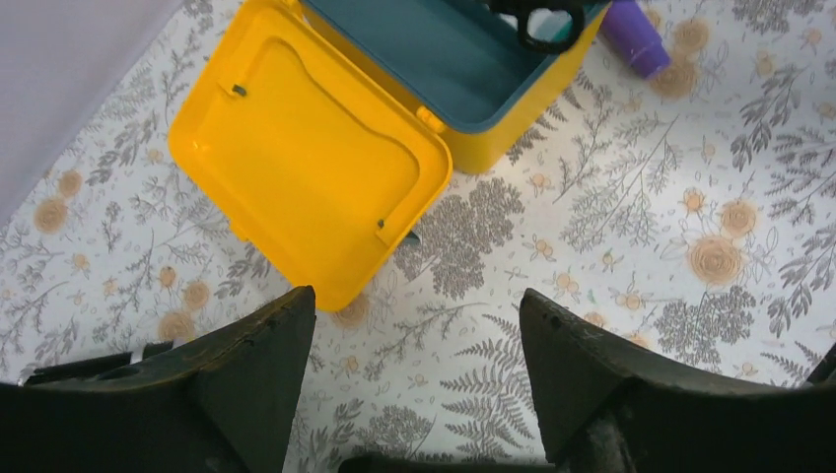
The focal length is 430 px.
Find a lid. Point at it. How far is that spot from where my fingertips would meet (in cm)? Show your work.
Where the fingertips would meet: at (413, 294), depth: about 14.9 cm
Lid: at (317, 163), depth: about 34.1 cm
Forward = object depth - fingertip depth = 34.1 - 14.9 = 19.2 cm
Right of the fingertips: about -8.0 cm
Down from the fingertips: about -8.2 cm
Straight-line distance = sqrt(forward^2 + right^2 + down^2) = sqrt(19.2^2 + (-8.0)^2 + (-8.2)^2) = 22.4 cm
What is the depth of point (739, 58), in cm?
37.8
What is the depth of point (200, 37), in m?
0.462
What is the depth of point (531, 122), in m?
0.380
